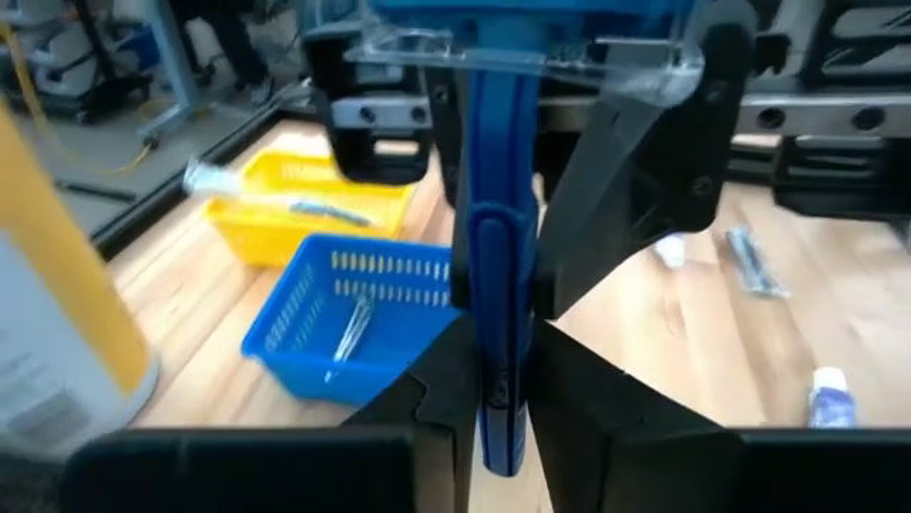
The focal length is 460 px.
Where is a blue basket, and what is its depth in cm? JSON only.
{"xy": [343, 268], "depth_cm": 34.6}
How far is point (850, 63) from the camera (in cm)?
11.6
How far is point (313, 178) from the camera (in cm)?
44.3
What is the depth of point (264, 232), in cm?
36.0
